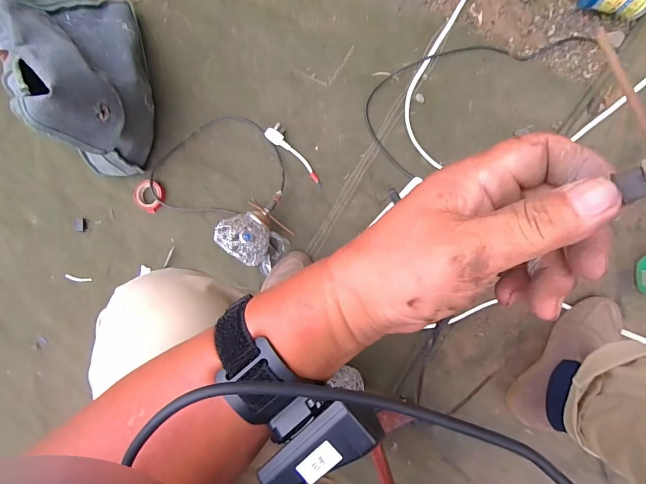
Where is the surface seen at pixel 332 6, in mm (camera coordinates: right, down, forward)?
(20, -479, 744)

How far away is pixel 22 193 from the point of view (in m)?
0.80

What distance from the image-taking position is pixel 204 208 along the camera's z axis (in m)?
0.76

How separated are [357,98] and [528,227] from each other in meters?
0.65

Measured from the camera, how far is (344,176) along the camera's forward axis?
28.52 inches

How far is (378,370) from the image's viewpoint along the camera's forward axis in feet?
2.29

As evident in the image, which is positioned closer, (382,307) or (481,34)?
(382,307)

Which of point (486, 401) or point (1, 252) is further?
point (1, 252)

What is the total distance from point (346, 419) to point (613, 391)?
425mm

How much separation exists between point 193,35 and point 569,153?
824mm

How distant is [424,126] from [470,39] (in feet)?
0.62

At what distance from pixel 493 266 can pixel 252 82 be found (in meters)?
0.73

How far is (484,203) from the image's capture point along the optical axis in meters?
0.17

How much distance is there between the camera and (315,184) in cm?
72.7

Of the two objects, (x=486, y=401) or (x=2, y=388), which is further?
(x=2, y=388)

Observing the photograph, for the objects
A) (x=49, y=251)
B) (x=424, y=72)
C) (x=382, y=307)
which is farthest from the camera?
(x=49, y=251)

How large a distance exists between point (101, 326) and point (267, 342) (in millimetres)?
172

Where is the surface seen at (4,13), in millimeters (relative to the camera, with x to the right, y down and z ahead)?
(-464, -332, 527)

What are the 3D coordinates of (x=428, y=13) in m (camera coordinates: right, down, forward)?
(0.207, -0.448, 0.718)

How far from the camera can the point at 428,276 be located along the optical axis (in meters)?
0.16

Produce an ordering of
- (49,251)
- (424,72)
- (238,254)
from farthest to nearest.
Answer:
1. (49,251)
2. (424,72)
3. (238,254)

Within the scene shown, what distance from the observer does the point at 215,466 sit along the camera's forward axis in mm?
207

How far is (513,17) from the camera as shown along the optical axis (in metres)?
0.70
